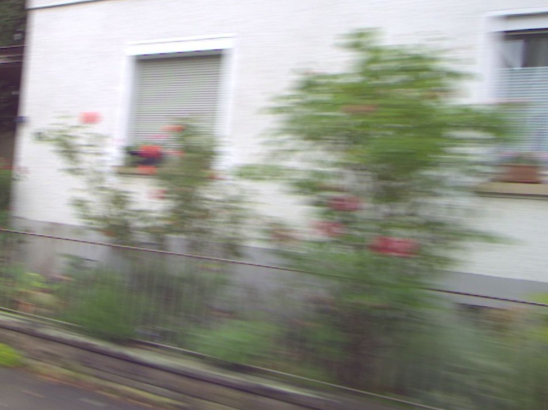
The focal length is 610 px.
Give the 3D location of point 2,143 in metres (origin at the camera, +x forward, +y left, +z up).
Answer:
(13.03, 6.12, 1.36)

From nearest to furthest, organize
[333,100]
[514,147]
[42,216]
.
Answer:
[514,147]
[333,100]
[42,216]

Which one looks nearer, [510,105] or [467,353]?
[510,105]

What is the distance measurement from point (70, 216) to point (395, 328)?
5.68 metres

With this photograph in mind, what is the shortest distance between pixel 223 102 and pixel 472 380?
4.55m

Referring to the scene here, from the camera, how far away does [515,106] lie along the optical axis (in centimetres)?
366

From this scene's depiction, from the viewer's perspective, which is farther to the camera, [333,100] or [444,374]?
[333,100]

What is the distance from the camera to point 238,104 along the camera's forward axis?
7612 millimetres

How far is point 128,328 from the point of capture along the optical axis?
4641 mm

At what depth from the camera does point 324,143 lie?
4.76 metres

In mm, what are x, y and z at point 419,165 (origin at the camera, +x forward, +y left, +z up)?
(3529, -761, 201)

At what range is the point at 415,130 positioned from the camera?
3.91 meters

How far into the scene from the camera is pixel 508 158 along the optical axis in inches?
146

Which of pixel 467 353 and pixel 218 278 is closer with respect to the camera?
pixel 467 353

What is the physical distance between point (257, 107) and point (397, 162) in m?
4.10

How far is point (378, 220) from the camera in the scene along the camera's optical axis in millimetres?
5839

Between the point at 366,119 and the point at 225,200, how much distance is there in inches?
105

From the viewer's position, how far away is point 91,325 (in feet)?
15.7

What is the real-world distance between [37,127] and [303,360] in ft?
18.1

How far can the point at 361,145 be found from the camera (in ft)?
15.9

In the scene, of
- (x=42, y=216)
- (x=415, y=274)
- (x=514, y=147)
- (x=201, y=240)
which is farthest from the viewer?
(x=42, y=216)

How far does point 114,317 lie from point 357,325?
1.88 meters

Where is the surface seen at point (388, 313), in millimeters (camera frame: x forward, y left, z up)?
(3871, -675, -640)
